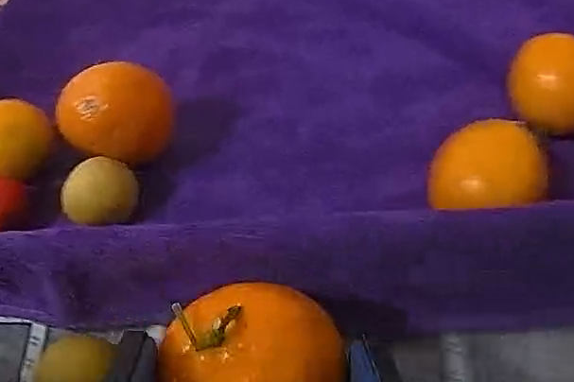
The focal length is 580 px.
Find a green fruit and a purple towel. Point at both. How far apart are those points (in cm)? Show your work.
Green fruit: at (102, 186), depth ≈ 18.3 cm
Purple towel: at (323, 42), depth ≈ 23.7 cm
Gap in the image plane ≈ 9.9 cm
Depth gap = 23.7 - 18.3 = 5.4 cm
Distance = √(gap in the image plane² + depth gap²) = √(9.9² + 5.4²) = 11.3 cm
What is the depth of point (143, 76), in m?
0.191
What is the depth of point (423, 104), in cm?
19.9
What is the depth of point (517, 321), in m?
0.137
